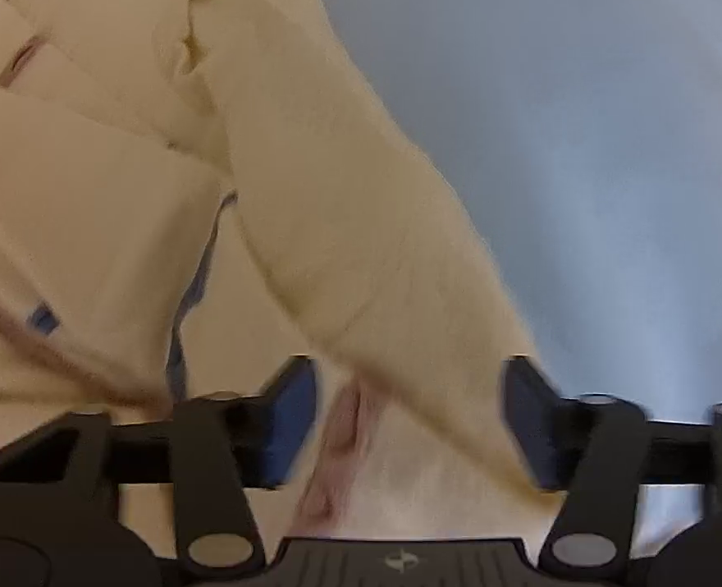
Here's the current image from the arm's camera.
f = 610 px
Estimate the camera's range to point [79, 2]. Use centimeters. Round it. 34 cm
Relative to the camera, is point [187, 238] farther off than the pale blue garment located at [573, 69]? Yep
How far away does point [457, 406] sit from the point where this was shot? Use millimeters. 176 mm
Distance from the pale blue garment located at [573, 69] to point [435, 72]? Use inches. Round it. 2 in
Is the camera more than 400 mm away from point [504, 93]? Nope
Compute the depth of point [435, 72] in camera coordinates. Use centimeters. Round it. 20 cm
